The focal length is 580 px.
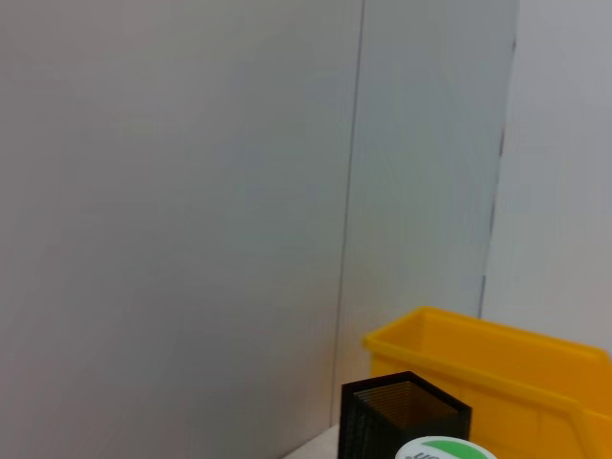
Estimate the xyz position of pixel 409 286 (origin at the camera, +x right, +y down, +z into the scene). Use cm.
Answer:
(13.3, 6.6, 70.5)

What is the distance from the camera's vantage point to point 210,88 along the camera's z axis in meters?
0.41

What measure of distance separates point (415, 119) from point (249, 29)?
274 mm

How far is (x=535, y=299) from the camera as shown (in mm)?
873

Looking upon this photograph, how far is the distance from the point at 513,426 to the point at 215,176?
1.013ft

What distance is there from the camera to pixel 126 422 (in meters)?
0.40

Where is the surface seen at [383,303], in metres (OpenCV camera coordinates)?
(0.096, 0.081, 0.661)

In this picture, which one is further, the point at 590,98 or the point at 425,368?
the point at 590,98

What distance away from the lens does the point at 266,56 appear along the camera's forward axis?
44.8 cm

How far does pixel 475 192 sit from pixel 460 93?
161 mm

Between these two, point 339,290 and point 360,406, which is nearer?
point 360,406

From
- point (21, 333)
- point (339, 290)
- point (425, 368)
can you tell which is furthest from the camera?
point (339, 290)

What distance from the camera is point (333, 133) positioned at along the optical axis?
1.745 feet

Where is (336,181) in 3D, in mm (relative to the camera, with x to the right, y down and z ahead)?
(34, -48, 548)

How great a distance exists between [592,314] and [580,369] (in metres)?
0.32

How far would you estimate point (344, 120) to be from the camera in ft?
1.78

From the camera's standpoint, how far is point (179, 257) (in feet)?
1.36

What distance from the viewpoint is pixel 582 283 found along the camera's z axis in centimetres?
83.5

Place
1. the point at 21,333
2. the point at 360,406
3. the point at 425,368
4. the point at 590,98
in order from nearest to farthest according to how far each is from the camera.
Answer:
the point at 21,333
the point at 360,406
the point at 425,368
the point at 590,98

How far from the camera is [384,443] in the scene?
1.356ft

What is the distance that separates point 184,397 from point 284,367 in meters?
0.12

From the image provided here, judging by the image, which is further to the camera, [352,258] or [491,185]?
[491,185]

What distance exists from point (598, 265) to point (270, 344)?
21.36 inches
